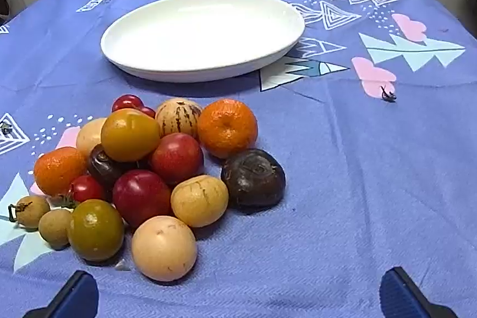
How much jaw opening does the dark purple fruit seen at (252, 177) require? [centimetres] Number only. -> 4.5
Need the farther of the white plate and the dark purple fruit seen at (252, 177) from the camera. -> white plate
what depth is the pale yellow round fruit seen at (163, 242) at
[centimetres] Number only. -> 19.2
